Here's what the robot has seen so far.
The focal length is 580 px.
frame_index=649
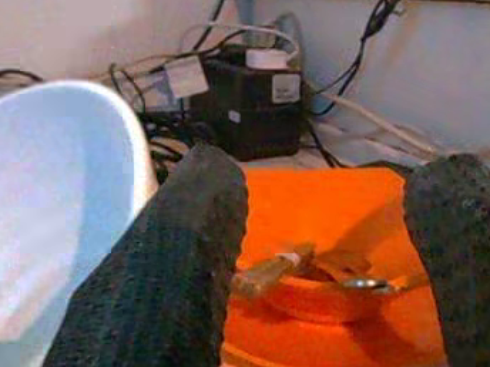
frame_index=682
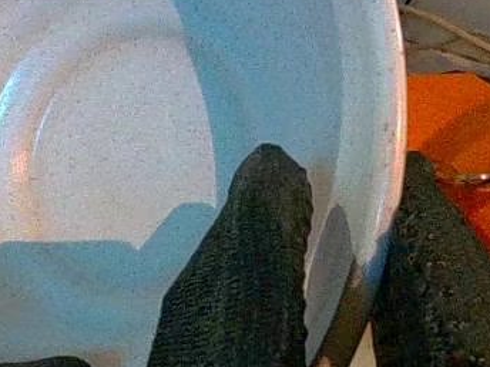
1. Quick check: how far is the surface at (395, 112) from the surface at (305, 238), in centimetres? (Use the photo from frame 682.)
2 cm
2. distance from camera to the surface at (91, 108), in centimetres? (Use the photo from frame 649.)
21 cm
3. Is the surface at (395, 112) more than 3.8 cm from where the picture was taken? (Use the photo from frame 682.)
Yep
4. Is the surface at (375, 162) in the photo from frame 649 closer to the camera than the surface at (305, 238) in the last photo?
Nope
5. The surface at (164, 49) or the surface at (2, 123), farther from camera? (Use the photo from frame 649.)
The surface at (164, 49)
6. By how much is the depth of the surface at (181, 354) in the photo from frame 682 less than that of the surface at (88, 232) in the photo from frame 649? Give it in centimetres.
16 cm
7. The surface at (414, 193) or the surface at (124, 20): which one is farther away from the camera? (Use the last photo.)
The surface at (124, 20)
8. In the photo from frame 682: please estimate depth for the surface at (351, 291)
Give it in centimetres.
8 cm
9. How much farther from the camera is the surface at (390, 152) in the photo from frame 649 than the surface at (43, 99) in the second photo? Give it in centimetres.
43 cm
